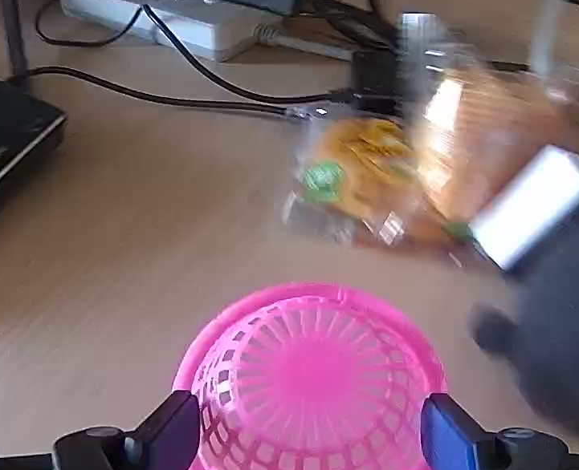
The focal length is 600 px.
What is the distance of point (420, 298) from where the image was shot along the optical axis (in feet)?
0.822

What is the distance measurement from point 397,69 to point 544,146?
12.9cm

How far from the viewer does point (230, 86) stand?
1.146ft

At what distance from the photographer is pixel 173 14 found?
0.389m

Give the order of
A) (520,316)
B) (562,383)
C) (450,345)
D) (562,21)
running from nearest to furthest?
(562,383) < (520,316) < (450,345) < (562,21)

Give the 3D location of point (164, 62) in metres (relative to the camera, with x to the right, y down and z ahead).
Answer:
(-0.085, -0.117, 0.388)

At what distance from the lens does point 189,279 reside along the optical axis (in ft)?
0.847

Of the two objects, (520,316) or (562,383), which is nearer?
(562,383)

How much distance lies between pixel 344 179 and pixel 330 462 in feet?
0.500

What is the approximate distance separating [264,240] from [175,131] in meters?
0.101

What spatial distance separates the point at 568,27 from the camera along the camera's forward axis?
1.018ft

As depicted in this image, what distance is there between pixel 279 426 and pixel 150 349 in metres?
0.116

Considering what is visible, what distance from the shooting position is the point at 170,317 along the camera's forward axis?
244 mm

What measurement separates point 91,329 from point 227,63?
0.707ft

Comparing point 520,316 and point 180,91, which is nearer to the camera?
point 520,316

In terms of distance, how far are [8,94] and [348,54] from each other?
0.708 ft

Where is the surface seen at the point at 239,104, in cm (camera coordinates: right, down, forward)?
(-2.9, -7.6, 34.4)

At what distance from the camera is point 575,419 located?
0.177 metres

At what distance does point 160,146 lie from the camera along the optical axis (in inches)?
12.78

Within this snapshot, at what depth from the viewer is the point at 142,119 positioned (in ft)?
1.127

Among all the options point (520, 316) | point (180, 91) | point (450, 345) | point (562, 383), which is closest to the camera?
point (562, 383)

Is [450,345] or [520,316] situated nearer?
[520,316]

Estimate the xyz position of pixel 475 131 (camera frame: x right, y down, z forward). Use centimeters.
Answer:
(6.8, -3.9, 21.1)
